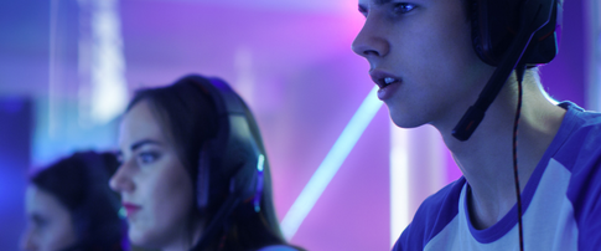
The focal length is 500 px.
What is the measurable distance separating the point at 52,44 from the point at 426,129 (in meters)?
1.99

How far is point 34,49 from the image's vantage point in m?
2.36

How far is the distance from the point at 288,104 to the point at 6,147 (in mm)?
1321

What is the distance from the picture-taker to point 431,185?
9.24ft

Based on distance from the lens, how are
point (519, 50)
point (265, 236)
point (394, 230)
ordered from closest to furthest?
point (519, 50) → point (265, 236) → point (394, 230)

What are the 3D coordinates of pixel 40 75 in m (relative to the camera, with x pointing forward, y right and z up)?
(2.37, -1.22, 0.24)

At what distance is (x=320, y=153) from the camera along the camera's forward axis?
2.61m

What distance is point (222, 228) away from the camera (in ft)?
3.95

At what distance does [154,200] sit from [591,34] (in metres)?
2.34

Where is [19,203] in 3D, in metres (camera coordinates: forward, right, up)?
(2.34, -1.30, -0.36)

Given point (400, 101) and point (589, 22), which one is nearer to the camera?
point (400, 101)

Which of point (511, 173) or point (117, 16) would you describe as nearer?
point (511, 173)

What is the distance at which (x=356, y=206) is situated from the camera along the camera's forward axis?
2.66 m

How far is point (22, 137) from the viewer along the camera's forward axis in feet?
7.63

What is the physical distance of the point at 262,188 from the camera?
4.16ft

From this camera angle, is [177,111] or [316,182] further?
[316,182]

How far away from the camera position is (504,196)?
0.67 metres

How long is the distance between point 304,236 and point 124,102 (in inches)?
42.8

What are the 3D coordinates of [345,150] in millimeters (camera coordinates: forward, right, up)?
(2671, 242, -137)

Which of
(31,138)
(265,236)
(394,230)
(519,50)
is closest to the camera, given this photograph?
(519,50)

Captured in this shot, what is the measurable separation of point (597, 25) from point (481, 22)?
84.6 inches

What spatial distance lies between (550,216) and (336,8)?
230 centimetres

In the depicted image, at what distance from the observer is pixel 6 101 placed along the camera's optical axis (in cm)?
234
